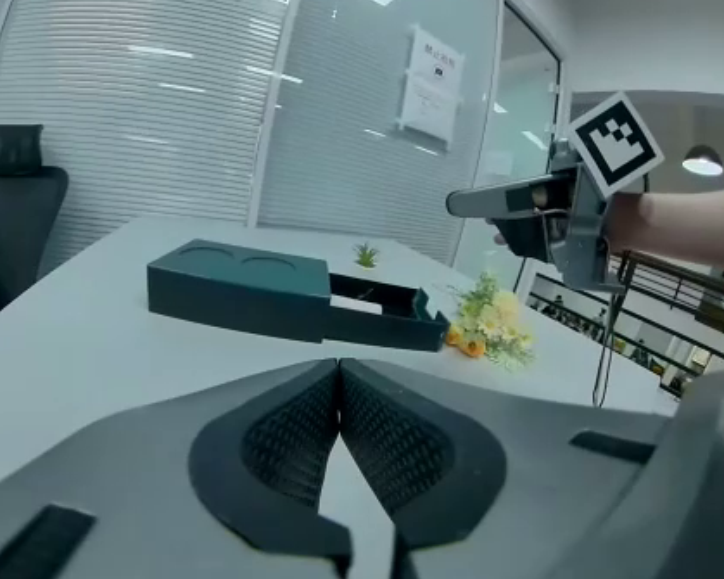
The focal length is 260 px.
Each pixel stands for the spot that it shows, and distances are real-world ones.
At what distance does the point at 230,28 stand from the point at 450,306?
1.083 metres

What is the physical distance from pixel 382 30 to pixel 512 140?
120.4 centimetres

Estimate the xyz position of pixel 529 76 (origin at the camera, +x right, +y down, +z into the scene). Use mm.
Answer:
(1298, -1478, 1363)

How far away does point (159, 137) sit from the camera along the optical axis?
597 millimetres

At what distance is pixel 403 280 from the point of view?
66.7 cm

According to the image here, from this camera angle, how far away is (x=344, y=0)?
638mm

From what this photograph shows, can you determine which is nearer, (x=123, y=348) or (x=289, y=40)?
(x=123, y=348)

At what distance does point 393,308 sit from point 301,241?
0.457 m

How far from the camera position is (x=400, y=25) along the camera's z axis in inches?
30.58

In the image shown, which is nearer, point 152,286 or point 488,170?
point 152,286

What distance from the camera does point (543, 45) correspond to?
51.46 inches

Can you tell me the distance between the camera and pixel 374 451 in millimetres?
94

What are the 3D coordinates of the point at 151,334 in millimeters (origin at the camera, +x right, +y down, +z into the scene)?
(-251, 66, 264)

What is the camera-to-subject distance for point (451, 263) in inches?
59.43

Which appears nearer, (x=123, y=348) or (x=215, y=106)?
(x=123, y=348)

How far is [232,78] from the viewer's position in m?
0.617

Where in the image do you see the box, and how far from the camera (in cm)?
[242,292], 30.3 cm

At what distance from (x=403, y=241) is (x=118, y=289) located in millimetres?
1139
